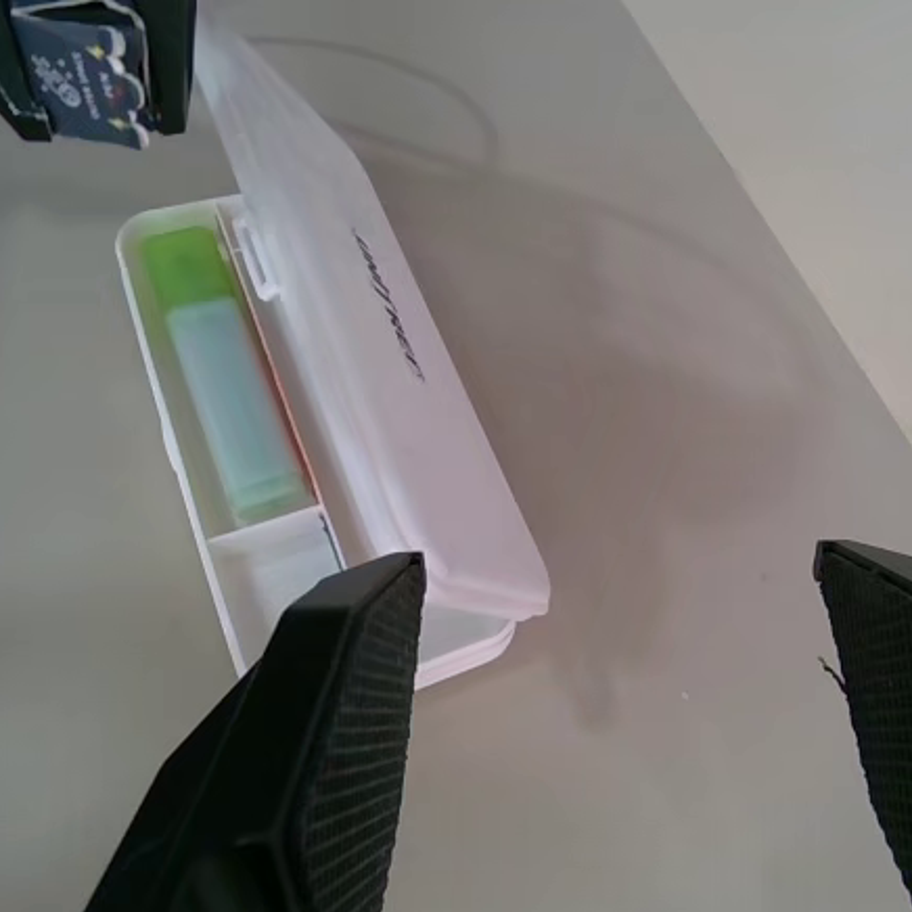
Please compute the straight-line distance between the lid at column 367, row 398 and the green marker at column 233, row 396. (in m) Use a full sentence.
As the crow flies, the lid at column 367, row 398 to the green marker at column 233, row 396 is 0.115 m.

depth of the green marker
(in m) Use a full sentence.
The depth of the green marker is 0.292 m.

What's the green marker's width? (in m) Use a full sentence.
To grasp the green marker, the gripper must open about 0.027 m.

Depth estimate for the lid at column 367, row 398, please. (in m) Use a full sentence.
The lid at column 367, row 398 has a depth from the camera of 0.201 m.

